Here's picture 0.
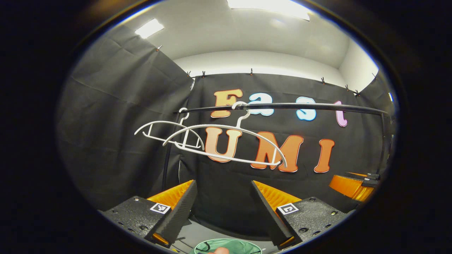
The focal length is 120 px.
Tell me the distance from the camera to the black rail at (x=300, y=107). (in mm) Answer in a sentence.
The z-distance from the camera to the black rail at (x=300, y=107) is 244 mm.

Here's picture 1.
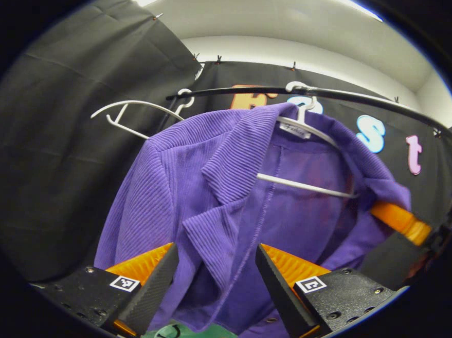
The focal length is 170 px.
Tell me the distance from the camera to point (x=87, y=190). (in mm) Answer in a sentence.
From where the picture was taken, point (x=87, y=190) is about 562 mm away.

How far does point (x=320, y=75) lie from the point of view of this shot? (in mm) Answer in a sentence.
The scene depth at point (x=320, y=75) is 732 mm.

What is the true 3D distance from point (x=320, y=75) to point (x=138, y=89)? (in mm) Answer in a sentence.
The 3D distance between point (x=320, y=75) and point (x=138, y=89) comes to 1075 mm.

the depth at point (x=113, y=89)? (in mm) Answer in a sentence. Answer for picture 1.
The depth of point (x=113, y=89) is 556 mm.

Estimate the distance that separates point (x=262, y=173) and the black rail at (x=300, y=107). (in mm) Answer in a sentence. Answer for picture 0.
Measured in 3D, the distance from point (x=262, y=173) to the black rail at (x=300, y=107) is 635 mm.

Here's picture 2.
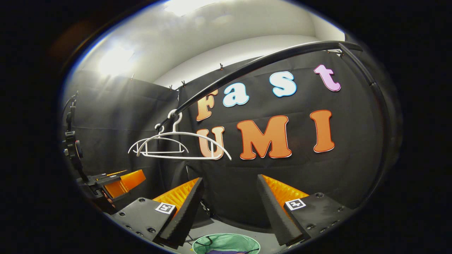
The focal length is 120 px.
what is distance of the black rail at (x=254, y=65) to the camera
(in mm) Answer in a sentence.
In this image, the depth of the black rail at (x=254, y=65) is roughly 179 mm.

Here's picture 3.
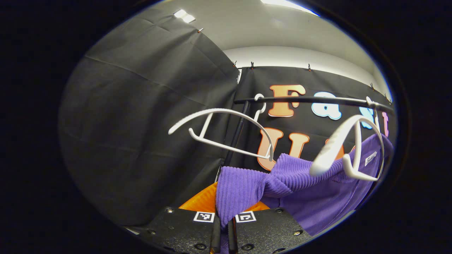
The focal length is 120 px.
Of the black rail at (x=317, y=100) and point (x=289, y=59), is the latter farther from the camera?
Yes

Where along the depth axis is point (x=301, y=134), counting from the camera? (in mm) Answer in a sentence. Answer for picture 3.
The scene depth at point (x=301, y=134) is 588 mm.

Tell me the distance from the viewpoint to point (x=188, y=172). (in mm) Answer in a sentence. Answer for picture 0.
Relative to the camera, point (x=188, y=172) sits at a depth of 964 mm.

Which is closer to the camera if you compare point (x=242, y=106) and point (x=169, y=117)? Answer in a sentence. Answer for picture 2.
Checking point (x=242, y=106) against point (x=169, y=117), the one with less depth is point (x=169, y=117).

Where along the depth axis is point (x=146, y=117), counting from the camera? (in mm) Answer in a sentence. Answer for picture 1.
Point (x=146, y=117) sits 796 mm from the camera.

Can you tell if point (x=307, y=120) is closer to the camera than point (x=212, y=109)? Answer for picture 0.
No

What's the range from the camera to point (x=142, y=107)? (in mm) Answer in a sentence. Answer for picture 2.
Relative to the camera, point (x=142, y=107) sits at a depth of 936 mm.

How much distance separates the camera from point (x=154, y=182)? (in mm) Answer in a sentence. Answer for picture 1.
The image puts point (x=154, y=182) at a depth of 139 mm.

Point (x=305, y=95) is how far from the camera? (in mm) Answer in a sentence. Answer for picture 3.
From the lens, point (x=305, y=95) is about 631 mm away.

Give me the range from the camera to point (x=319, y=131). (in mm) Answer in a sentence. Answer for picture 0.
Point (x=319, y=131) sits 619 mm from the camera.

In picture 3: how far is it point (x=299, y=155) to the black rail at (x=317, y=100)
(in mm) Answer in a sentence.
Point (x=299, y=155) and the black rail at (x=317, y=100) are 505 mm apart.

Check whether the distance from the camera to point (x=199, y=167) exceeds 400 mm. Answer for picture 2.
Yes

